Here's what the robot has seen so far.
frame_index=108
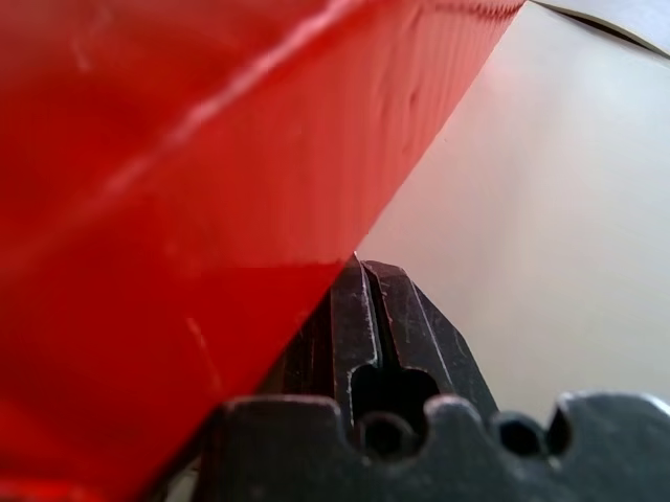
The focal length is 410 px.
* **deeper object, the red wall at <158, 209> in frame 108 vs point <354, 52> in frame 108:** Point <354, 52> in frame 108.
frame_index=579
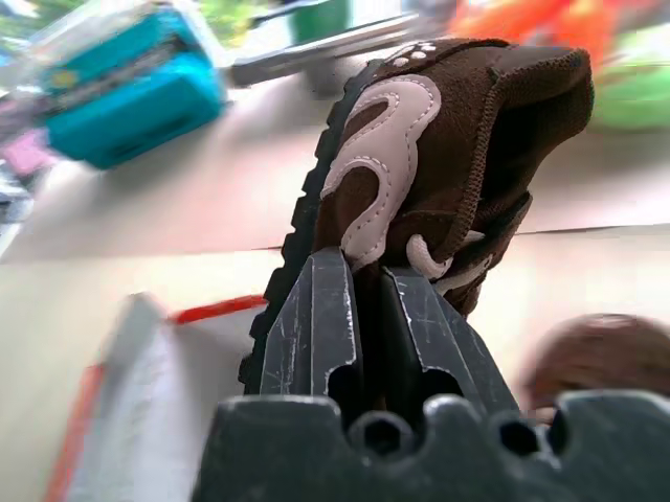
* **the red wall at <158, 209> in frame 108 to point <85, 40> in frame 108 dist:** 1 inch.
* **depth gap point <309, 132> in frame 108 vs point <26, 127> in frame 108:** 1 inch.
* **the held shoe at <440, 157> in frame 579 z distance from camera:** 4 inches.
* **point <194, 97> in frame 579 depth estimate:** 20 inches.
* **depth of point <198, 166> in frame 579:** 19 inches.
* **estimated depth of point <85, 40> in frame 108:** 2 inches.
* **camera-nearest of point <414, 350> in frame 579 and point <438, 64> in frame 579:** Point <414, 350> in frame 579.
